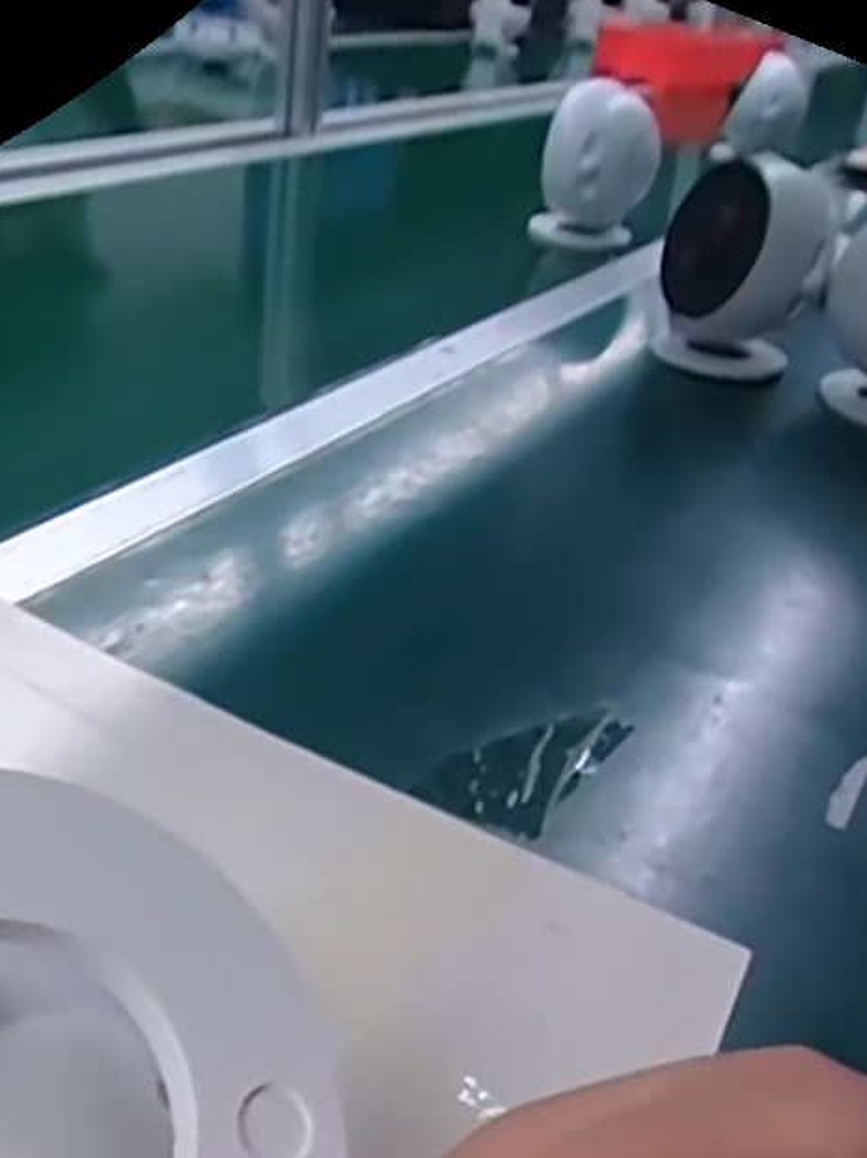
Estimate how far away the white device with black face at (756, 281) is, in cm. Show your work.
Edge pixels: (745, 157), (745, 382)
Physical size ≈ 14.7 cm
Size in the image = 382 - 157 = 225 px
Focal length ≈ 1160 px
Distance from the camera = focal length × physical size / size in the image = 1160 × 14.7 / 225 = 75.8 cm
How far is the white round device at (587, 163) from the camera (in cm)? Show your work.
Edge pixels: (616, 79), (582, 251)
Physical size ≈ 14.9 cm
Size in the image = √((616 - 582)² + (251 - 79)²) = 175 px
Distance from the camera = focal length × physical size / size in the image = 1160 × 14.9 / 175 = 98.8 cm
